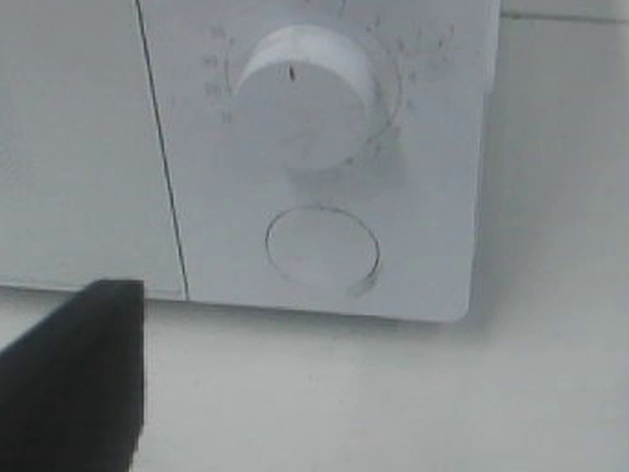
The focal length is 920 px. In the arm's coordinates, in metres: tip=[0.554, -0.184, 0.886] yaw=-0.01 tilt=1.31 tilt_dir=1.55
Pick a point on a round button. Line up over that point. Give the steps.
Round button: at (321, 246)
Where the gripper would land: below the picture
Offset right in the picture ≈ -0.020 m
Offset up in the picture ≈ 0.126 m
Picture right, in the arm's axes = (cos(yaw), sin(yaw)) = (cos(-0.01), sin(-0.01)) = (1.000, -0.010)
Picture up, in the arm's axes = (-sin(yaw), cos(yaw)) = (0.010, 1.000)
Move = offset right · picture right + offset up · picture up = -0.020 · (1.000, -0.010) + 0.126 · (0.010, 1.000) = (-0.019, 0.126) m
Target = tip + move = (0.554, -0.184) + (-0.019, 0.126) = (0.535, -0.058) m
Length of the move = √((-0.019)² + 0.126²) = 0.127 m
Lined up already (within 0.02 m)? 0.127 ≥ 0.02, so no
